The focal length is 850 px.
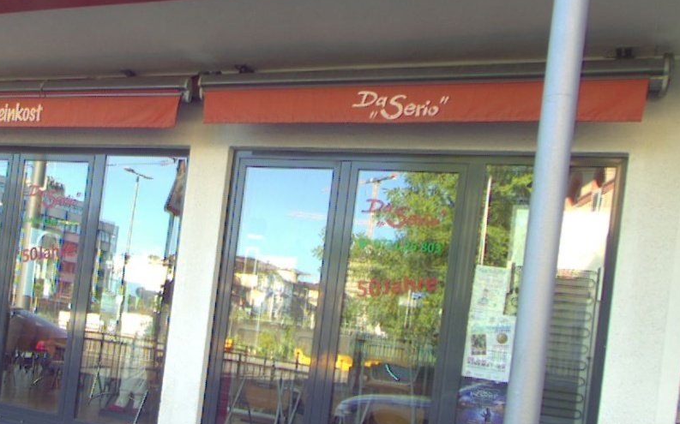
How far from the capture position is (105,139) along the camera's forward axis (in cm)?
684

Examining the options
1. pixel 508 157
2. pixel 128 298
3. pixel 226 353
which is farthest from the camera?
pixel 128 298

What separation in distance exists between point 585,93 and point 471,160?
3804 millimetres

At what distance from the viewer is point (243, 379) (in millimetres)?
6983

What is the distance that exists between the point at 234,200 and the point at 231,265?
474 millimetres

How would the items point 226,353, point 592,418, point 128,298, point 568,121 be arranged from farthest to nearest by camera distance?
point 128,298
point 226,353
point 592,418
point 568,121

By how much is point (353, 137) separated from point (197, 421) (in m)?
2.30

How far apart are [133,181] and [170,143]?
8288 mm

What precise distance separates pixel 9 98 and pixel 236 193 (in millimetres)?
2085

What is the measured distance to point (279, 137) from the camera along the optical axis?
251 inches

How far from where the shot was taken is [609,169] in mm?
5817

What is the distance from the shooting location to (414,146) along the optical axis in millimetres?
6100

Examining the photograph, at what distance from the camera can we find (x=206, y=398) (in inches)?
248

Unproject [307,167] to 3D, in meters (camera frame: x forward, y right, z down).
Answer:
(6.36, -0.25, -0.31)

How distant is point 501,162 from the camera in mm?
5967

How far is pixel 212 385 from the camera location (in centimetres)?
623

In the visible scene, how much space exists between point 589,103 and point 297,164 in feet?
13.8

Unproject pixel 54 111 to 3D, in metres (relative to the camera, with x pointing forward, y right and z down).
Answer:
(6.59, -2.26, -0.79)

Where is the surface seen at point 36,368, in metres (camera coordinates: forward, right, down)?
(10.86, -4.08, 2.02)

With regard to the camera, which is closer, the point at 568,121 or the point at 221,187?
the point at 568,121

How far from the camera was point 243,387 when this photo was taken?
6890 millimetres

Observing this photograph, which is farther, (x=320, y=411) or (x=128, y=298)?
(x=128, y=298)

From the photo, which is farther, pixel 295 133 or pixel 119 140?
pixel 119 140
